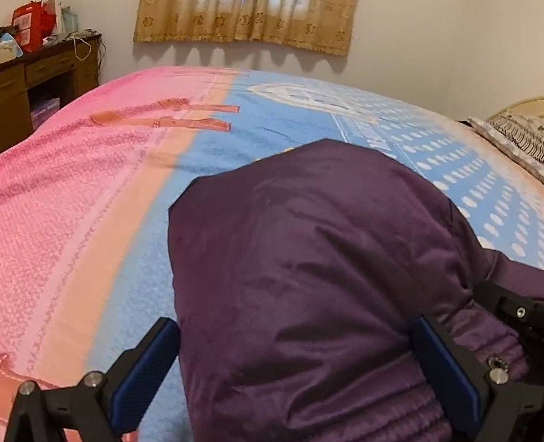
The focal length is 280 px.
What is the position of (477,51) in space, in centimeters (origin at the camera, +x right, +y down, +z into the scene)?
(140.0, -124.6, 127.3)

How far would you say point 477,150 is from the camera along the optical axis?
0.688 meters

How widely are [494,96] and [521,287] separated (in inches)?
71.89

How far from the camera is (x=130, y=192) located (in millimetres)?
272

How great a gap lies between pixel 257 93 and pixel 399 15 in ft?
5.014

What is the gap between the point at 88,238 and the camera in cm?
21.3

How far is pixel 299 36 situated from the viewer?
145.1 centimetres

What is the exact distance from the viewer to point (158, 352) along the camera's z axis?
0.089 metres

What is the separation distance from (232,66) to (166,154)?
1583 millimetres

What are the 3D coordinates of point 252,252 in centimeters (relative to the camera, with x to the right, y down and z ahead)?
(-0.7, 1.2, 10.3)

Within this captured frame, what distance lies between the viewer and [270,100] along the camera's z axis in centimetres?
60.4

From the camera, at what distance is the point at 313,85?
33.91 inches

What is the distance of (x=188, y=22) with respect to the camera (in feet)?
4.462

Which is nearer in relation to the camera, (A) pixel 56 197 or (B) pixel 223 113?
(A) pixel 56 197

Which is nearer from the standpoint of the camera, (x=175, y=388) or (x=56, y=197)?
(x=175, y=388)

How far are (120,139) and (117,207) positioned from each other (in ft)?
0.528

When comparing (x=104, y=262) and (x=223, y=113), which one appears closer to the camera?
(x=104, y=262)
